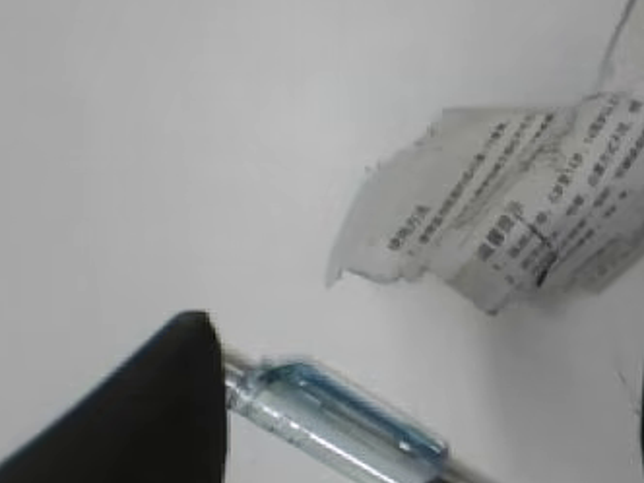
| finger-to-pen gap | 9.2 centimeters |
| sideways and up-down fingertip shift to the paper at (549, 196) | right by 2.1 centimeters and up by 0.0 centimeters |
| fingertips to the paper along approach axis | 5.3 centimeters |
